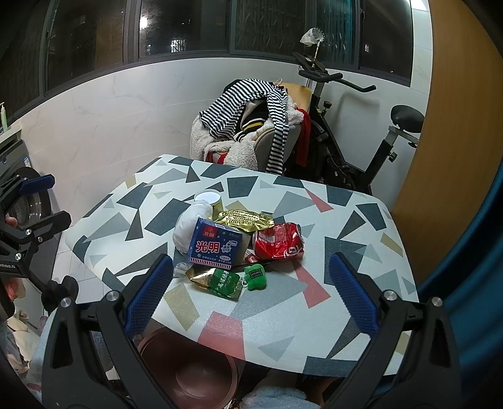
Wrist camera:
Camera distance of the small green plush? Answer in inches. Roughly is fine. Number only. 14
which one is more distant the blue carton or the crumpled gold wrapper crumpled gold wrapper
Which is the closer of the two, the green-and-gold sachet or the crushed red can? green-and-gold sachet
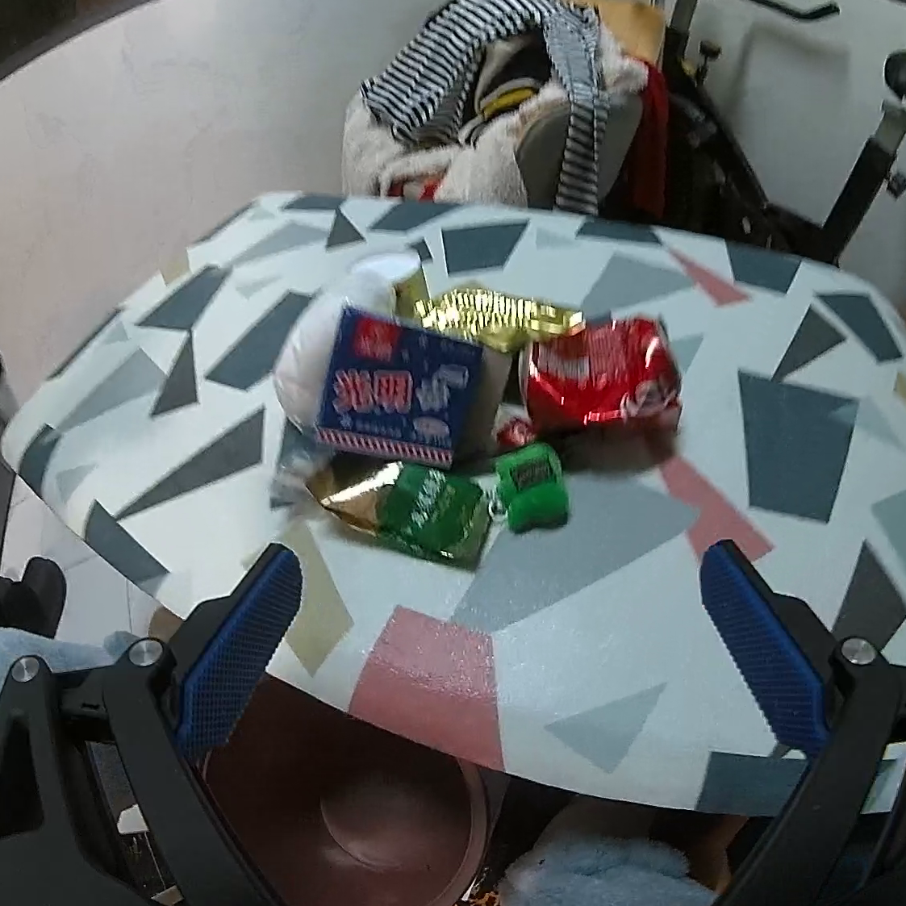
Camera distance of the blue cardboard box? Answer in inches. Roughly is fine. Number only. 11
which one is more distant the shiny red foil packet located at <603, 374> or the tabletop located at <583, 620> shiny red foil packet
Which is the closer of the two, the crinkled gold foil wrapper or the flat green packet located at <434, 511>? flat green packet
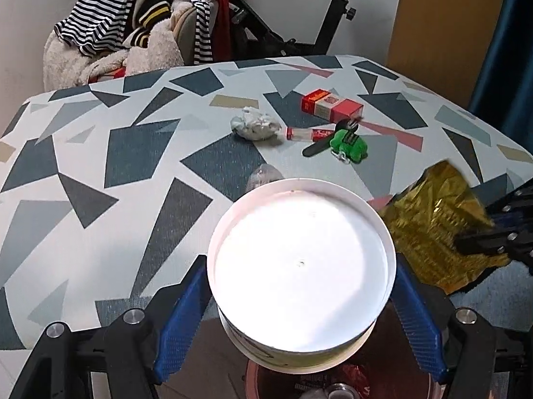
Camera distance of the patterned table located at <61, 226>? Answer in inches. Roughly is fine. Number only. 10
which one is more distant the white-and-green paper cup or the red carton red carton
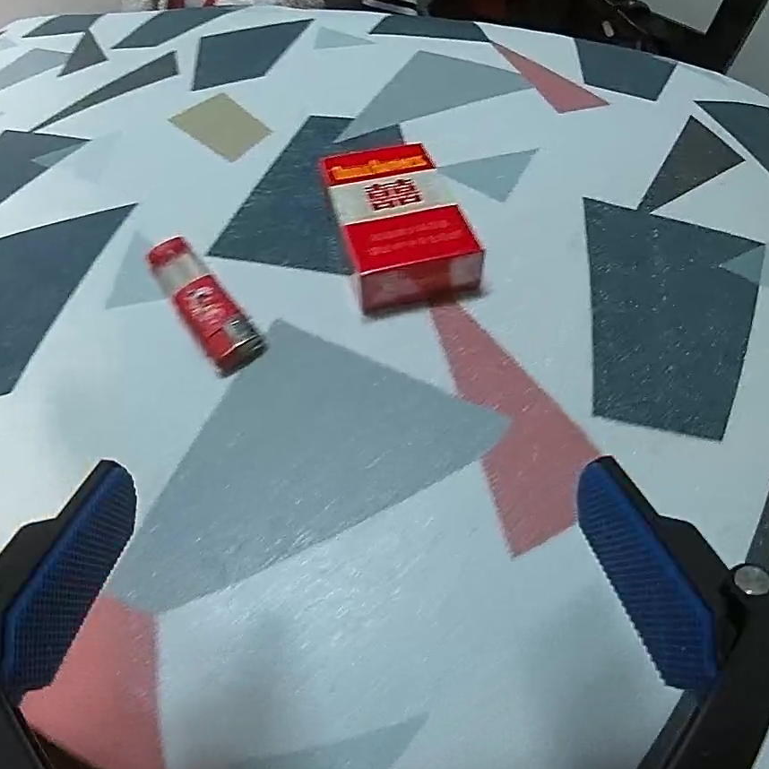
Camera distance of the red cigarette pack? Answer in inches. Roughly is fine. Number only. 9
